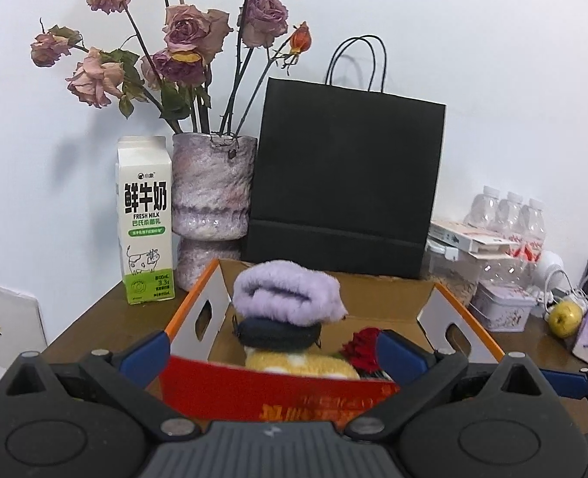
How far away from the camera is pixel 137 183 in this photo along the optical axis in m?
0.374

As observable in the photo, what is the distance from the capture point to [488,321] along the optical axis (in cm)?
44.7

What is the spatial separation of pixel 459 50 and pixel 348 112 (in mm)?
298

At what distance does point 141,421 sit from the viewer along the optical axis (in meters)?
0.056

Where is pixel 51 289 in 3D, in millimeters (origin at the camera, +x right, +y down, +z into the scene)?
(-570, 114, 601)

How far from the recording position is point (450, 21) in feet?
1.463

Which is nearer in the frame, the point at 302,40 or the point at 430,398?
the point at 430,398

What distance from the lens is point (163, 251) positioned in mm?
418

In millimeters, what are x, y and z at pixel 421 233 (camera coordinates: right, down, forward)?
(179, -8, 429)

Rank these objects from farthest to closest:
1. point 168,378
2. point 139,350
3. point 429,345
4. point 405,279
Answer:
point 405,279
point 429,345
point 168,378
point 139,350

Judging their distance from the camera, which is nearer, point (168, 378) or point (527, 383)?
point (527, 383)

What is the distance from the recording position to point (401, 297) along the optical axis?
447mm

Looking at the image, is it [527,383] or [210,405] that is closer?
[527,383]

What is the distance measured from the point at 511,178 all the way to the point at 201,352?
61.0cm

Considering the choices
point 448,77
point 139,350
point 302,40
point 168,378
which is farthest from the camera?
point 448,77

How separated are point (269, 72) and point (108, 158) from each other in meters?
0.334

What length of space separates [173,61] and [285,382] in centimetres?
33.6

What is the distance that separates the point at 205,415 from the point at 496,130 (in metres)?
0.634

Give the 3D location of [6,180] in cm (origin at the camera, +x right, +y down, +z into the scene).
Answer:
(-67.7, -15.0, 53.2)

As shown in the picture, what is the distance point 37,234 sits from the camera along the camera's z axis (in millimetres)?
566

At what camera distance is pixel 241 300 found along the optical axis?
0.907 feet

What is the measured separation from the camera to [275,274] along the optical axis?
259 mm

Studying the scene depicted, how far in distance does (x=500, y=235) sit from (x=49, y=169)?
2.924ft
